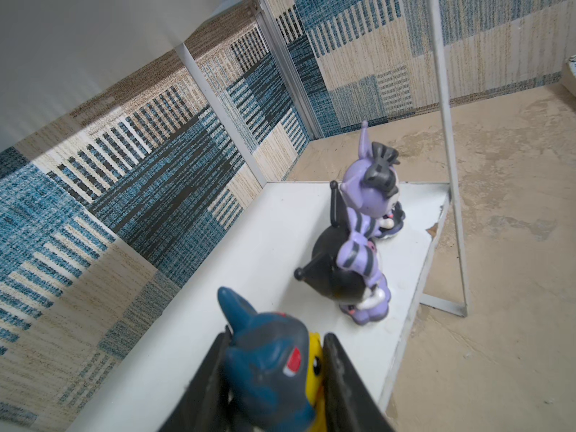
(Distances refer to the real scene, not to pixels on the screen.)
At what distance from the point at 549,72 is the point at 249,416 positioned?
0.694 meters

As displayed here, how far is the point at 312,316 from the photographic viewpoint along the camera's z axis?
0.504 ft

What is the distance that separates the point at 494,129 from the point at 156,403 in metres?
0.563

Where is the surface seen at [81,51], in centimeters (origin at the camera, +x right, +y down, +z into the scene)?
(-10.4, -7.7, 11.5)

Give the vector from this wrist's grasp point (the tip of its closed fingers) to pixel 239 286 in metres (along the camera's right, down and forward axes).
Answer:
(-0.037, 0.006, 0.107)

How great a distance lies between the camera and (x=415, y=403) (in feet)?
0.766

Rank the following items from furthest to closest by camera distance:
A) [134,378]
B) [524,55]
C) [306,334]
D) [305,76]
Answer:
[305,76] > [524,55] > [134,378] > [306,334]

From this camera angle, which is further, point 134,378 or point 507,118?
point 507,118

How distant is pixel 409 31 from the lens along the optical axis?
0.504m

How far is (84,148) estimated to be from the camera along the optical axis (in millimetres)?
346

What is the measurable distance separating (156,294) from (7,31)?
42.3cm

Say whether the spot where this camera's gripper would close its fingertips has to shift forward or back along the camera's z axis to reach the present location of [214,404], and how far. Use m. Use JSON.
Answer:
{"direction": "back", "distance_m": 0.029}

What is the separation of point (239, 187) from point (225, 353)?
507mm

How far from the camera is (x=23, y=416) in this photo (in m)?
0.306

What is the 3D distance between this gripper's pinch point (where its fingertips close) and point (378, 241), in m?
0.103

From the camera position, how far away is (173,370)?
0.176 metres

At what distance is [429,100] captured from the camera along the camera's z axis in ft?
1.896

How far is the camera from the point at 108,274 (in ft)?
1.224

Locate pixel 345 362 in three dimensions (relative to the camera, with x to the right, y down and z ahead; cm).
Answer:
(1.8, 4.2, 7.7)

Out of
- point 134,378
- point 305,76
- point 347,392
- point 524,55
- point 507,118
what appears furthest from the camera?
point 305,76

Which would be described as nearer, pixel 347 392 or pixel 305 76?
pixel 347 392

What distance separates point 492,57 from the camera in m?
0.477

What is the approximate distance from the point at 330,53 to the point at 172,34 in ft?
1.701

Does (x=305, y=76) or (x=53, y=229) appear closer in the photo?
(x=53, y=229)

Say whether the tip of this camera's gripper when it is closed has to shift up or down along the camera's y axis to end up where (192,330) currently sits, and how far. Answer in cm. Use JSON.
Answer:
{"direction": "down", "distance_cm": 3.7}

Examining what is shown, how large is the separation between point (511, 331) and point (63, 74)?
38.7cm

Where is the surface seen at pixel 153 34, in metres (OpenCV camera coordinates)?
(-0.092, -0.116, 0.159)
